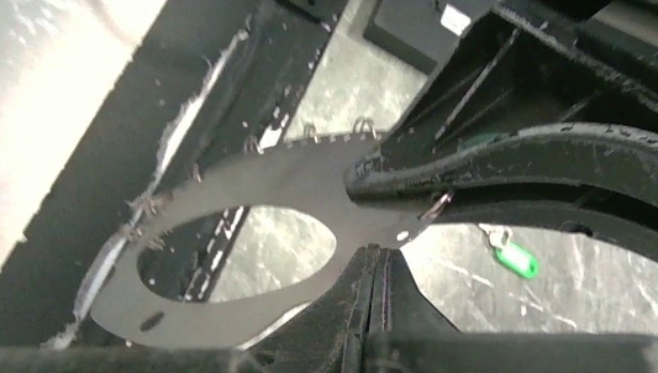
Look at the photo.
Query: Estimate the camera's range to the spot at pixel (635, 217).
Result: 0.125m.
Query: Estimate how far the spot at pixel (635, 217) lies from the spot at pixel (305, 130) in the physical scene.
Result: 0.326m.
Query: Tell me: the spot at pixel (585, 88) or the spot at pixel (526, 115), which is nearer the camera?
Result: The spot at pixel (585, 88).
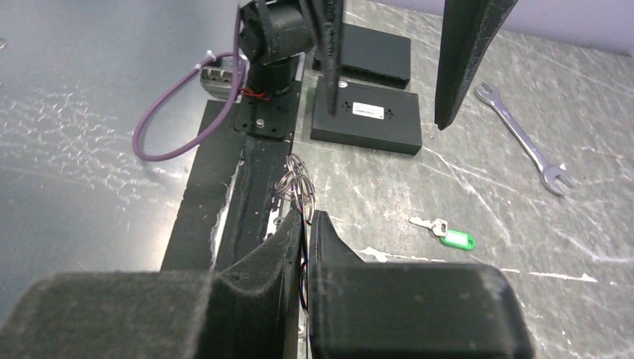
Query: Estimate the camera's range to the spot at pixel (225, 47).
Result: 0.514m.
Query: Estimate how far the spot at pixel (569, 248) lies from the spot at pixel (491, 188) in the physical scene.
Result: 0.130m.
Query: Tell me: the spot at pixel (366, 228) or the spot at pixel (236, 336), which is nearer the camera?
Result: The spot at pixel (236, 336).
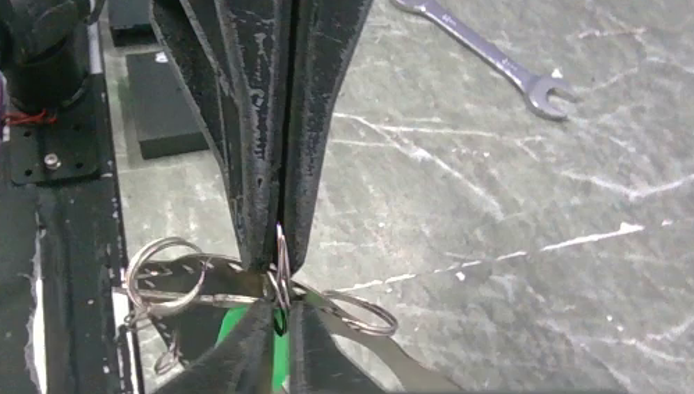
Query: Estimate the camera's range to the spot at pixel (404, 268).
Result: 0.485m.
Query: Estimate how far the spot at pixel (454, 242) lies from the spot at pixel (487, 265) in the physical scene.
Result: 0.032m.
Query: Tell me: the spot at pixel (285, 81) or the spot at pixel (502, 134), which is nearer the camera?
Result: The spot at pixel (285, 81).
